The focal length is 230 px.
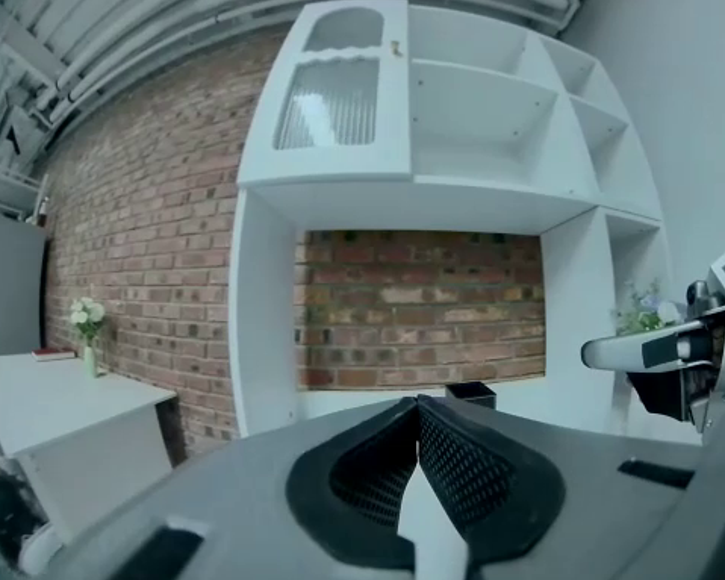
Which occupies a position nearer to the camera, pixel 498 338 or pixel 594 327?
pixel 594 327

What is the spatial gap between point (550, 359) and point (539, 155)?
57.8cm

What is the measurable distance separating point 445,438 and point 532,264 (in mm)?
718

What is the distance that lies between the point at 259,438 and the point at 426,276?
59.6 cm

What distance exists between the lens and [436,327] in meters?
0.61

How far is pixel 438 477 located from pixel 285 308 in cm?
50.6

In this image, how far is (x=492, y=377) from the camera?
580mm

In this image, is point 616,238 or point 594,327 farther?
point 616,238

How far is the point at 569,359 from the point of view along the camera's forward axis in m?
0.40

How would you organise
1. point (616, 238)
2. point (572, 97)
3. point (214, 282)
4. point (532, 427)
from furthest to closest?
point (214, 282) → point (616, 238) → point (572, 97) → point (532, 427)

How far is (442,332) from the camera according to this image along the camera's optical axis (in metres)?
0.61

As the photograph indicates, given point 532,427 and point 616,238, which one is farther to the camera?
point 616,238

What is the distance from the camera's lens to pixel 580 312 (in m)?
0.37

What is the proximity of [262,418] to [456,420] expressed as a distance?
1.446ft

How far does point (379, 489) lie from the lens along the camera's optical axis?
7.7 centimetres

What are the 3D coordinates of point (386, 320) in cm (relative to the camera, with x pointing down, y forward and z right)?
(8.5, 63.0, 6.6)

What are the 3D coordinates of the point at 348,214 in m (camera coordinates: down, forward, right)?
(-0.167, 0.495, -0.033)

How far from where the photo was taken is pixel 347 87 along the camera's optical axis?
0.36 metres

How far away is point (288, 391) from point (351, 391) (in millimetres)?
157

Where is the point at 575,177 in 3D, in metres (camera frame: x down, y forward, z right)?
(-0.254, 0.339, 0.462)

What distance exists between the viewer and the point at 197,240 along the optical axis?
0.72 metres

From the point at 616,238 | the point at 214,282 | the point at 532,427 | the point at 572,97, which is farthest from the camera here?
the point at 214,282

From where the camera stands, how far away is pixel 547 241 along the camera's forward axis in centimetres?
48.8
